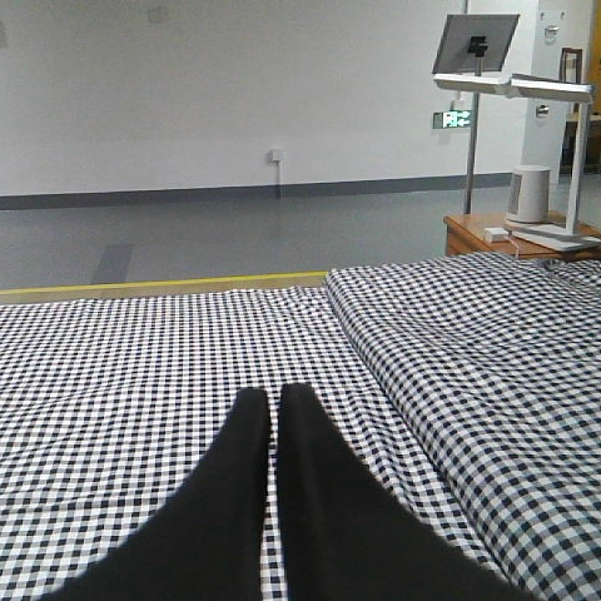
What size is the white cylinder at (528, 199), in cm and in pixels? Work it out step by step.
Real size ≈ 17.6 cm
Opposite edges: (526, 222), (533, 166)
Apparent size = √((533 − 526)² + (222 − 166)²) = 56 px
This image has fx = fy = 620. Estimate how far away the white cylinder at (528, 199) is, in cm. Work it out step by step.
Distance = focal length × real size ÷ apparent size = 620 × 17.6 ÷ 56 = 194.9 cm
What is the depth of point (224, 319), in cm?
136.3
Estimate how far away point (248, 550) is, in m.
0.068
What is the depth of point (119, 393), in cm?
107.1
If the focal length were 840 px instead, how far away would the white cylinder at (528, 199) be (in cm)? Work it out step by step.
Distance = focal length × real size ÷ apparent size = 840 × 17.6 ÷ 56 = 264.0 cm
